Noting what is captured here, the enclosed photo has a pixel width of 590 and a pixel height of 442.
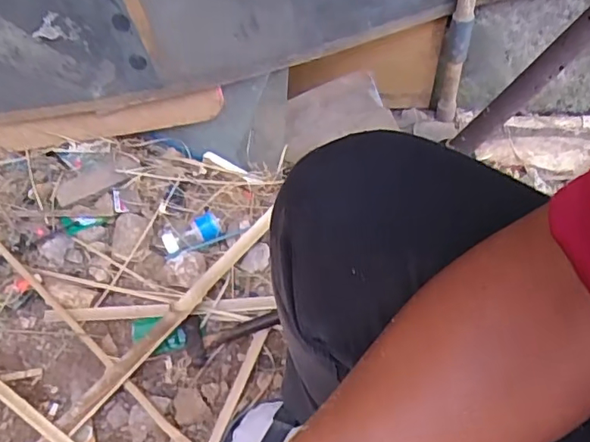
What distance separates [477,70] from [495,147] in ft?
0.48

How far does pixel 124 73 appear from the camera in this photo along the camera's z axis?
852 mm

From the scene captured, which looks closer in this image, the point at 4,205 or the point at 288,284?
the point at 288,284

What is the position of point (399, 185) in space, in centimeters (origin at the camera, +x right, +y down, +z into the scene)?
(7.1, -2.4, 36.8)

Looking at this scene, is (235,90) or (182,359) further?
(235,90)

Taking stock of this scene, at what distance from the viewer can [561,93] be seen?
1.01 m

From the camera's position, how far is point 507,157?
3.198 feet

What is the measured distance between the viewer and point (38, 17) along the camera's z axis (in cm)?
80.8

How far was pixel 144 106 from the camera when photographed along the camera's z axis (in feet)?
2.97

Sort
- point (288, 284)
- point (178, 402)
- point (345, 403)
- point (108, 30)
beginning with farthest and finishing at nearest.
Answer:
point (108, 30), point (178, 402), point (288, 284), point (345, 403)

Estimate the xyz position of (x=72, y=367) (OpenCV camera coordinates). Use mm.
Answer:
(-309, 204, 771)

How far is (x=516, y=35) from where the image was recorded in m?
0.95

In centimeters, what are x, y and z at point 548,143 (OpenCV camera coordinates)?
(47.7, -14.6, 100.7)

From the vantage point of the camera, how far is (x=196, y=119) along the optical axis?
924 mm

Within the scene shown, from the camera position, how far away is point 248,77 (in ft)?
2.83

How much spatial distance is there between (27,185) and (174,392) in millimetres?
441

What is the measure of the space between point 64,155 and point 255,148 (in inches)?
13.19

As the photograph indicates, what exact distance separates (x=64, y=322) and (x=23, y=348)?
66mm

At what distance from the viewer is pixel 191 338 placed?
77.7cm

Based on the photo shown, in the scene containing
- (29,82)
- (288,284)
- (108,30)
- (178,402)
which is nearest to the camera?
(288,284)

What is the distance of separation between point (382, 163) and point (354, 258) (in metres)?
0.08

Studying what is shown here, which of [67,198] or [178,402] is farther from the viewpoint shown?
[67,198]

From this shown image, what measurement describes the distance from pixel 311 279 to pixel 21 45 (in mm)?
724
